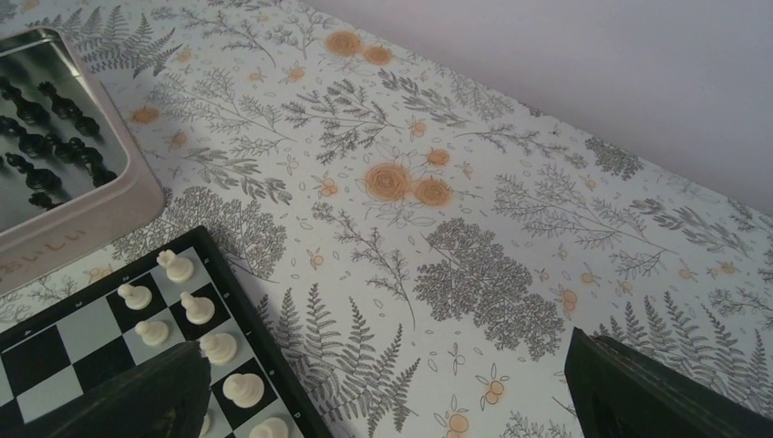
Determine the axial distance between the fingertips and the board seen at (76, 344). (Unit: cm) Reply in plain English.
Still 11.7 centimetres.
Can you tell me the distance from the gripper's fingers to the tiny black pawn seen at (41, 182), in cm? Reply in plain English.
Roughly 35.6 centimetres.
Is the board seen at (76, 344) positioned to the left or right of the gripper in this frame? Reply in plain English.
Left, no doubt.
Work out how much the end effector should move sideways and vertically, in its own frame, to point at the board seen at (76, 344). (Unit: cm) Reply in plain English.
In the gripper's frame, pointing the fingers straight at the board seen at (76, 344) calls for a shift of 20.9 centimetres to the left and 10.9 centimetres down.
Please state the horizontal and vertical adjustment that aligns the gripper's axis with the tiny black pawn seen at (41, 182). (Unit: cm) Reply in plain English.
It's 28.4 centimetres to the left and 3.1 centimetres down in the gripper's frame.
